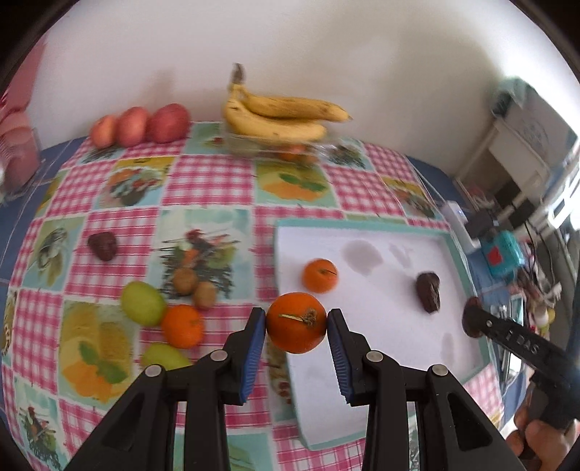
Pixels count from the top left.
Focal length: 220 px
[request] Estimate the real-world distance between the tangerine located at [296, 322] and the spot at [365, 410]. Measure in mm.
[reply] 166 mm
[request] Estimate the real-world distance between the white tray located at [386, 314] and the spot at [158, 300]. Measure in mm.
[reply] 243 mm
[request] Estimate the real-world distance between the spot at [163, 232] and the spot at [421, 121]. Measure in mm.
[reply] 600 mm
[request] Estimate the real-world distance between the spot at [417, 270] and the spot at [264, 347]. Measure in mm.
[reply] 235 mm
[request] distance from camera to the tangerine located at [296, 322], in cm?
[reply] 10 cm
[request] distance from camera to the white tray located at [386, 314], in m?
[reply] 0.24 m
